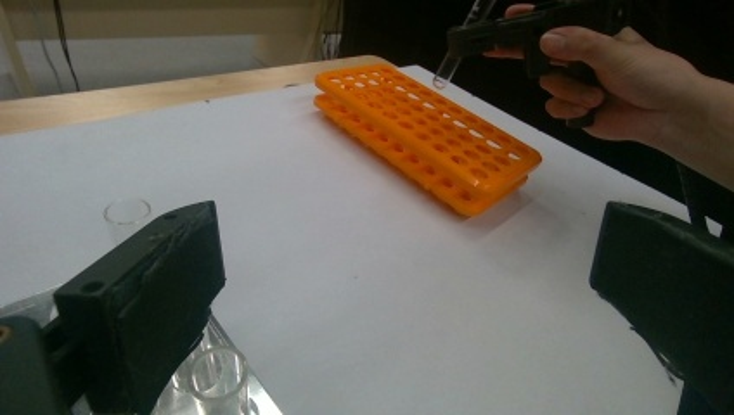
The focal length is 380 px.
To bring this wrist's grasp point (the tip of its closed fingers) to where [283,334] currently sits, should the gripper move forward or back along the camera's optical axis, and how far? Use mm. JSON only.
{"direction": "forward", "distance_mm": 118}

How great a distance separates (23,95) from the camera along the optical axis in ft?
4.153

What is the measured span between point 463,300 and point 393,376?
87 mm

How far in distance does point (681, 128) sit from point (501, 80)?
0.942m

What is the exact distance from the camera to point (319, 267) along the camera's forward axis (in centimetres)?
27.8

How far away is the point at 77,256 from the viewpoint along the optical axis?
241 millimetres

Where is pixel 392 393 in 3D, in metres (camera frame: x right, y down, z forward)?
(0.016, 0.109, 0.217)

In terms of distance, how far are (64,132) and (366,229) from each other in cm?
28.3

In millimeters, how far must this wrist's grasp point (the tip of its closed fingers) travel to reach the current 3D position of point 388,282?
175

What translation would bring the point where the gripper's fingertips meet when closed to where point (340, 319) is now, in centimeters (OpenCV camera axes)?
(-2.7, 6.8, 13.5)

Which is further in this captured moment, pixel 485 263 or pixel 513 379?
pixel 485 263

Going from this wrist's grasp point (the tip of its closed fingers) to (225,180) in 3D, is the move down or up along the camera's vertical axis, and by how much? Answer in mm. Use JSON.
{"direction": "up", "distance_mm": 29}

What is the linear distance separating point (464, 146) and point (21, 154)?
0.382 metres

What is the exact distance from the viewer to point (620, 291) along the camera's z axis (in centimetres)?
8.3

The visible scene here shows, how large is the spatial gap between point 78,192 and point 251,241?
137 mm

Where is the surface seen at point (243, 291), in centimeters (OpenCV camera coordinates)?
(-8.1, 5.6, 24.8)

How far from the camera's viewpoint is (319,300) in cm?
25.6

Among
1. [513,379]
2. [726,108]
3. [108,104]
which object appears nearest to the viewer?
[513,379]

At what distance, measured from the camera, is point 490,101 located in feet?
3.963

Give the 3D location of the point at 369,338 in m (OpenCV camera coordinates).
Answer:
(0.003, 0.085, 0.242)

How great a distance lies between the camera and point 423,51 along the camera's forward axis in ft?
4.392

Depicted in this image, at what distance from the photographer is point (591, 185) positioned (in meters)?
0.467

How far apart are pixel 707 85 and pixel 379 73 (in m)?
0.317

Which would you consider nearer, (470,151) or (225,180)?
(225,180)

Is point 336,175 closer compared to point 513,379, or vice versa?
point 513,379

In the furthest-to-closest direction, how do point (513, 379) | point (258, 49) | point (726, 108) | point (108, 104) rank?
point (258, 49)
point (108, 104)
point (726, 108)
point (513, 379)

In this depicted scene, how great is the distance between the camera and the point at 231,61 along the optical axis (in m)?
2.081
